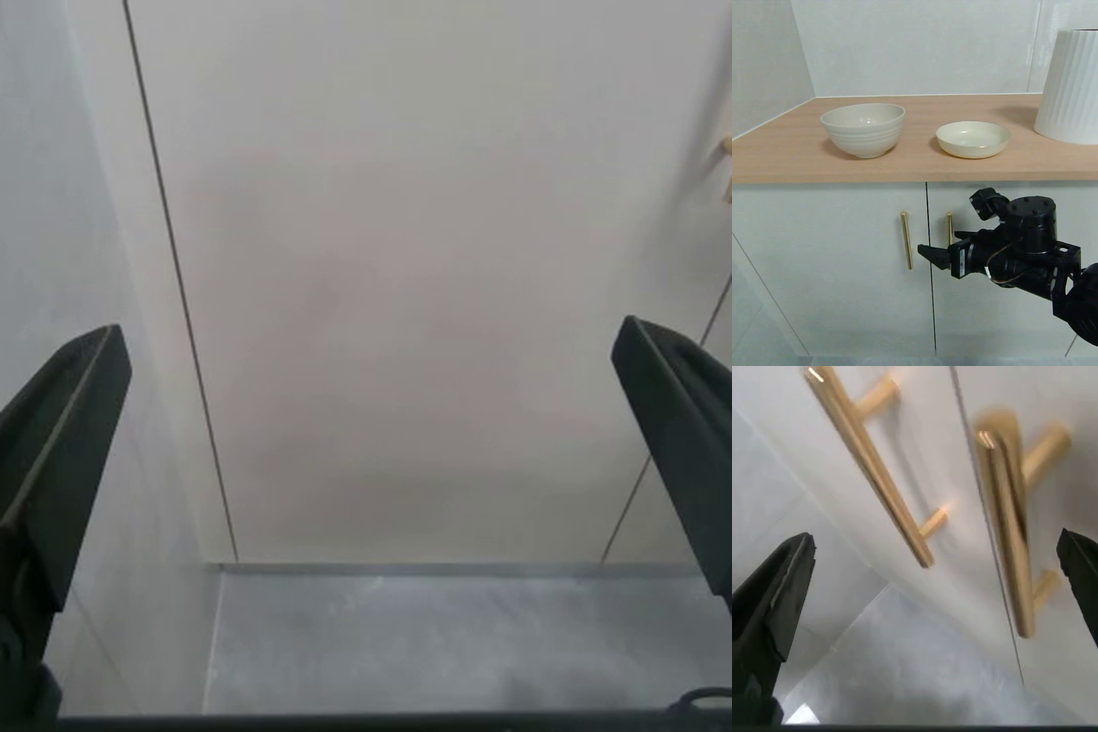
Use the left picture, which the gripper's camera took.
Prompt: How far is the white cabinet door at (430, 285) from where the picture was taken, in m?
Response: 0.463 m, roughly.

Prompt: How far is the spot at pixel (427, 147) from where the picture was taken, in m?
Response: 0.398 m, roughly.

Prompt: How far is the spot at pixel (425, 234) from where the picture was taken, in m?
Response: 0.436 m, roughly.

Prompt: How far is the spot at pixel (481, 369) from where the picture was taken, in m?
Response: 0.515 m, roughly.

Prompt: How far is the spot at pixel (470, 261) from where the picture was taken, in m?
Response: 0.450 m, roughly.

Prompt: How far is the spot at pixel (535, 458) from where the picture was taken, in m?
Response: 0.586 m, roughly.

